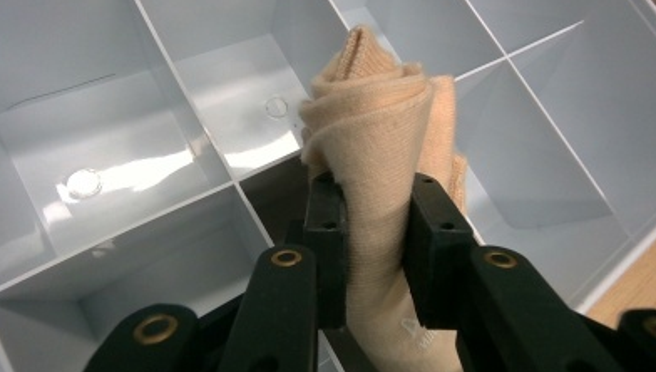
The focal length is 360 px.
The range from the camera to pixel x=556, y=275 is 119 mm.
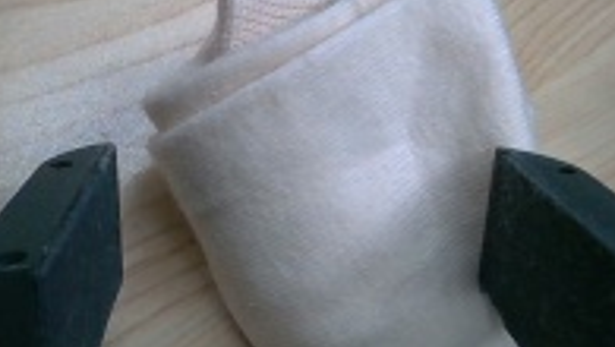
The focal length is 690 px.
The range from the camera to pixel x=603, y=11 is 213 mm.
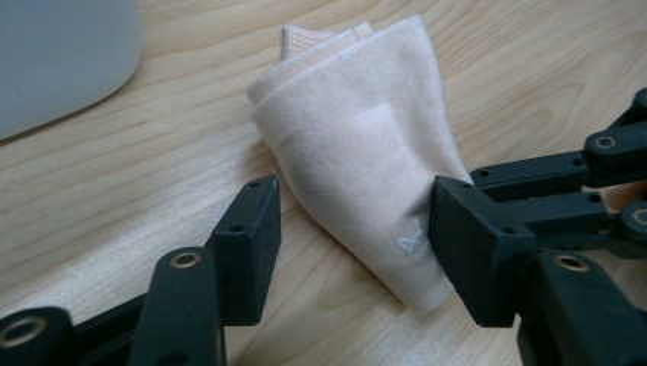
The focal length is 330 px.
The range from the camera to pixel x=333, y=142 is 93 mm.
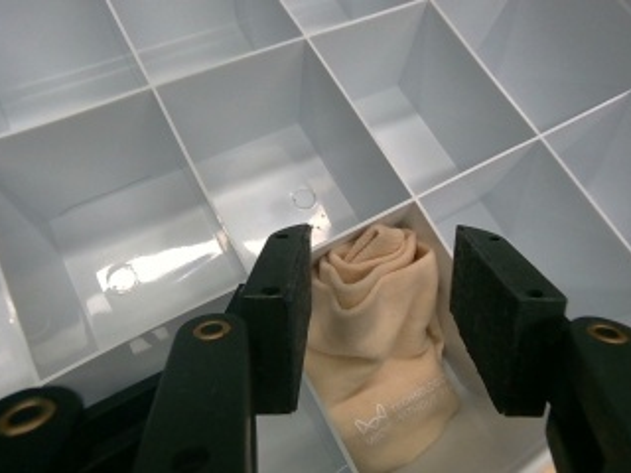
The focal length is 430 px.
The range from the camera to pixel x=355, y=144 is 169 mm.
